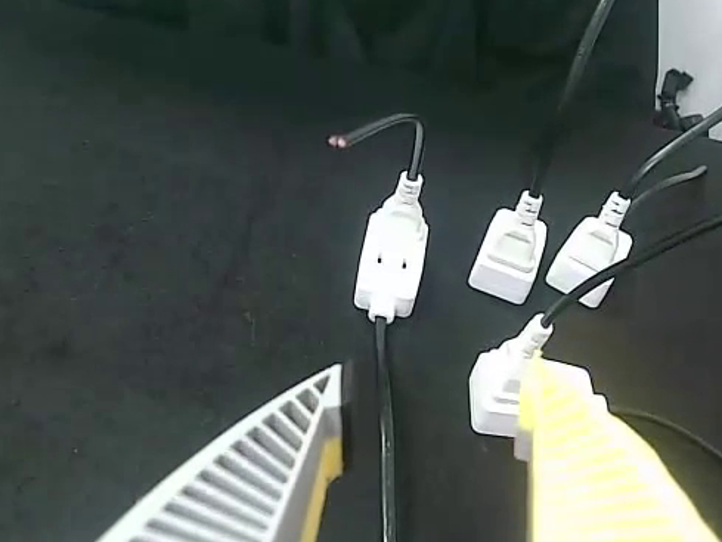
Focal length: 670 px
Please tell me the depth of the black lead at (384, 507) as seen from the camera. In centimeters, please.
About 23.8 cm
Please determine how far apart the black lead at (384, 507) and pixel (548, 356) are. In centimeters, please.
About 10.7 cm
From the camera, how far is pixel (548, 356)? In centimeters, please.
About 29.9 cm
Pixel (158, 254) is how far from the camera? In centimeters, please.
About 30.7 cm
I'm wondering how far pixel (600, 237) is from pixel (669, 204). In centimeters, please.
About 10.4 cm
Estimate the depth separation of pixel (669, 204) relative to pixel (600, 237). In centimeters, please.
About 7.6 cm
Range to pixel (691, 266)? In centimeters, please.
About 35.4 cm
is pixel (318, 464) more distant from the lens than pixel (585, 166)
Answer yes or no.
No
